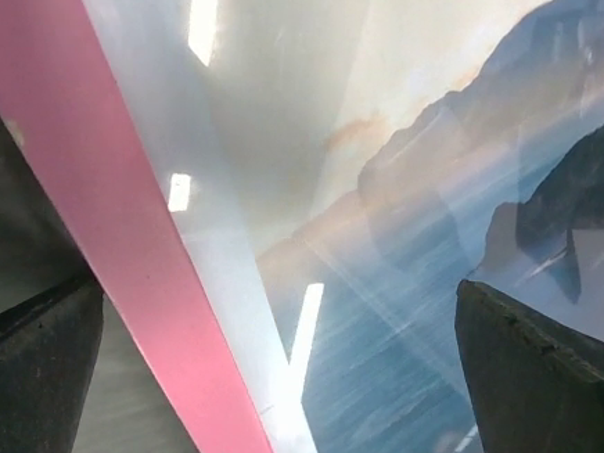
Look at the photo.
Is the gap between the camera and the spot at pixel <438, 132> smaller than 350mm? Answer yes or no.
yes

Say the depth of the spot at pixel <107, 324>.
~16.0cm

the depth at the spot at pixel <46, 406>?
~11.4cm

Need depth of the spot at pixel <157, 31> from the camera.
~12.6cm

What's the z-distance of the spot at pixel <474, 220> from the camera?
~23.5cm

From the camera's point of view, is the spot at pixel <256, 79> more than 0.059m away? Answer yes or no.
yes

